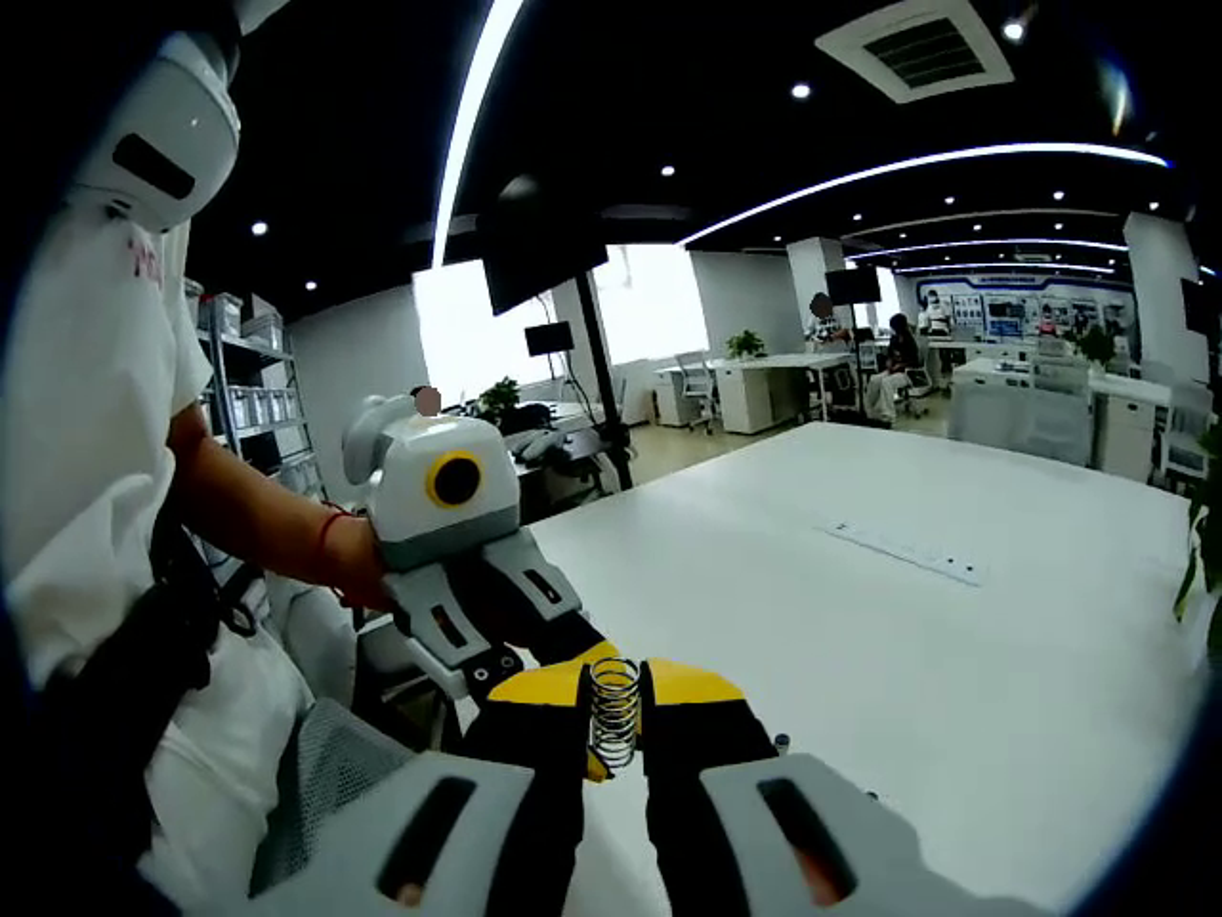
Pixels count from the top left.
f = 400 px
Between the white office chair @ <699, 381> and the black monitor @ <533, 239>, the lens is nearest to the black monitor.
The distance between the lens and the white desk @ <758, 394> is 390 cm.
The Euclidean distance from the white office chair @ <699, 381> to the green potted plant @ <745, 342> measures 71 cm.
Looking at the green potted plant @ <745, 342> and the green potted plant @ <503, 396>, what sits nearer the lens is the green potted plant @ <503, 396>.
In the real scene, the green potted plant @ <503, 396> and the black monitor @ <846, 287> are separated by 322 cm, point to point.
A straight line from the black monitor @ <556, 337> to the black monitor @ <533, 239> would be 355 cm long.
